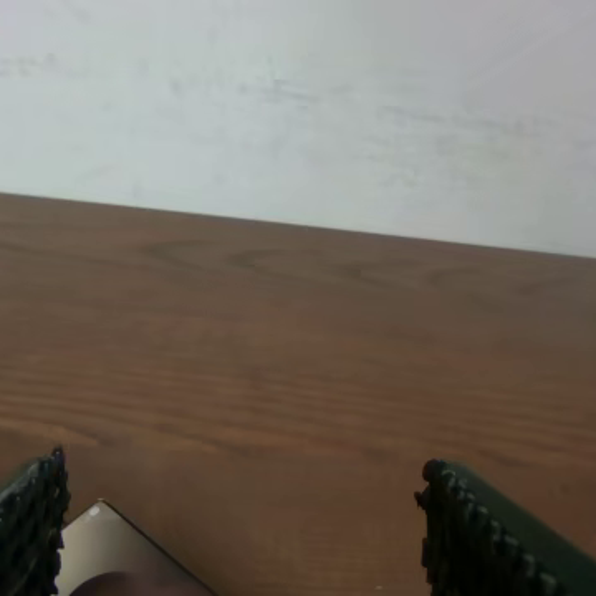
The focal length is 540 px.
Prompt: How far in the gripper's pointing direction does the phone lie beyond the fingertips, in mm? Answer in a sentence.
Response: In the pointing direction, the distance still to close between the jaws and the phone is 93 millimeters.

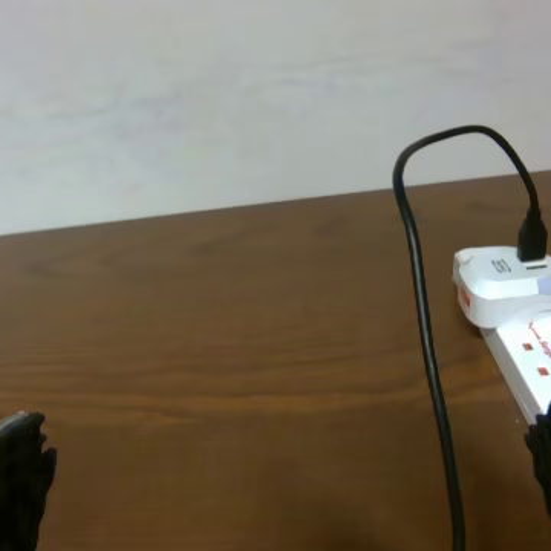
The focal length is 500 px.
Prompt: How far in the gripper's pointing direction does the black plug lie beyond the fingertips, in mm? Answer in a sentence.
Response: In the pointing direction, the distance still to close between the jaws and the black plug is 232 millimeters.

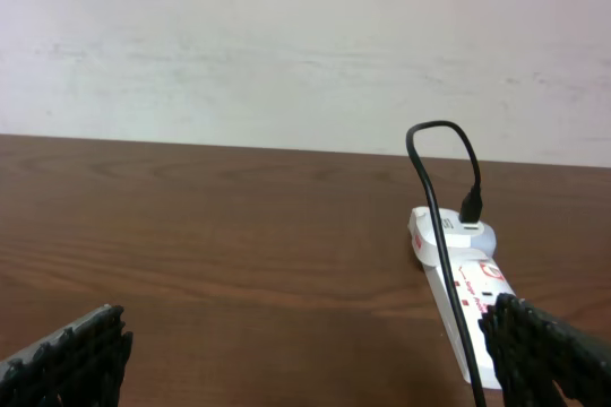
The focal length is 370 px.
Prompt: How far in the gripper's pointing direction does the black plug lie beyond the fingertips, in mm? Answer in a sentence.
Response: In the pointing direction, the distance still to close between the jaws and the black plug is 232 millimeters.

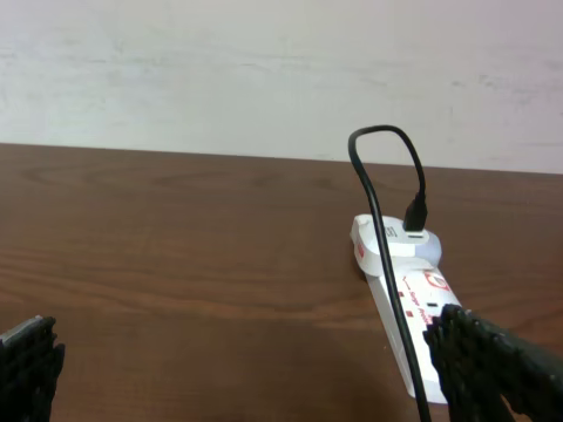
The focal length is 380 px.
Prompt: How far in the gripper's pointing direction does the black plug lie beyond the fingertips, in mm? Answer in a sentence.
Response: In the pointing direction, the distance still to close between the jaws and the black plug is 232 millimeters.

